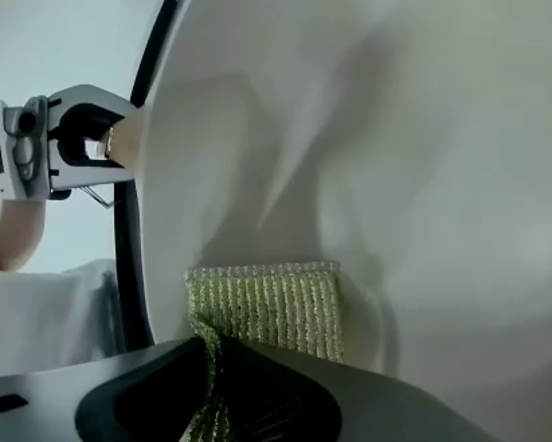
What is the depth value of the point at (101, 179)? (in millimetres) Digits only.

139

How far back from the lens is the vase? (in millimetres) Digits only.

not in frame

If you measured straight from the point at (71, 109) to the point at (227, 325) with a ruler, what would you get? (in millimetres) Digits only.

230

